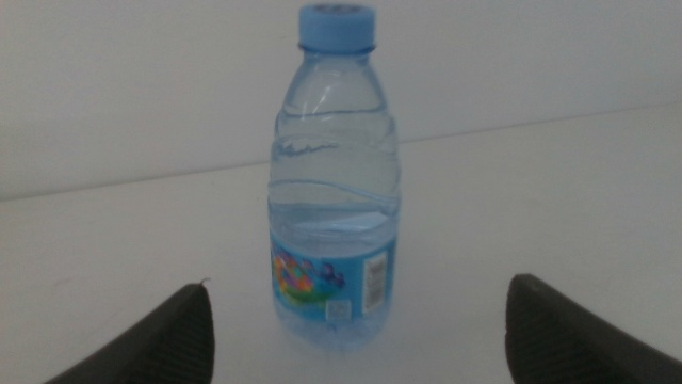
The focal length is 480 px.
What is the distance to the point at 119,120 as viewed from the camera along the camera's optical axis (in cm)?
38.3

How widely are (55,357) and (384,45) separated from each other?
1.114ft

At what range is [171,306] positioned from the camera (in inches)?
4.04

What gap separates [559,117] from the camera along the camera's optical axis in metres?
0.557

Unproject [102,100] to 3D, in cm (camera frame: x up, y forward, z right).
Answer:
(7.0, 37.2, -18.2)

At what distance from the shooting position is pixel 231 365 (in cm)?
24.5

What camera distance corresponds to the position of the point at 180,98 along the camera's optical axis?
0.392m

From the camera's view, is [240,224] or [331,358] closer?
[331,358]

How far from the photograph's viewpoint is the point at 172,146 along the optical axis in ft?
1.343

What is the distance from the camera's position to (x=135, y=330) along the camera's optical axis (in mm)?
93

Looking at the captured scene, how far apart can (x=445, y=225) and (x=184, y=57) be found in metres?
0.240

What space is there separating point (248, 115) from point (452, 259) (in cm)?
21.3

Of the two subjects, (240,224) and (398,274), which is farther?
(240,224)

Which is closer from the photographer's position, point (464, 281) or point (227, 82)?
point (464, 281)

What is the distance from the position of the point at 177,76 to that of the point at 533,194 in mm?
307

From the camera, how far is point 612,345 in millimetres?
83

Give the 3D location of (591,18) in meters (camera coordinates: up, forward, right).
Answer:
(0.179, 0.501, 0.260)

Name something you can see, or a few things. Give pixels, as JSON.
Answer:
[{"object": "water bottle", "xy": [333, 182]}]
